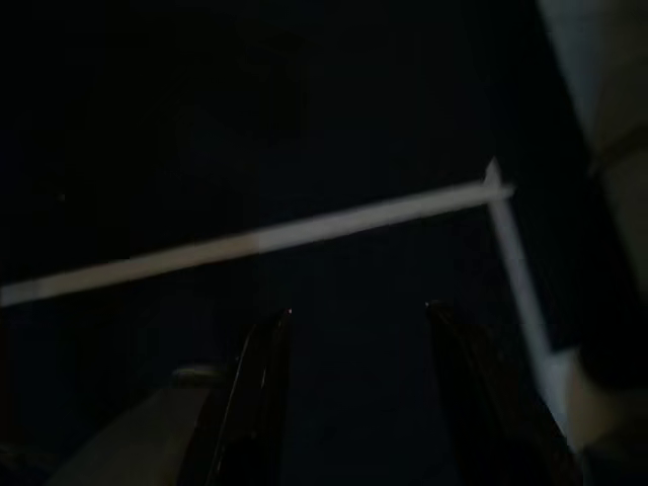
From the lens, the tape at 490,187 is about 0.610 meters away.
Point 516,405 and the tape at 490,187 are 0.591 meters apart.
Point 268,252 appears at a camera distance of 0.591 meters.
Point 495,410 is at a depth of 0.069 meters.
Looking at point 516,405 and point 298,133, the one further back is point 298,133.
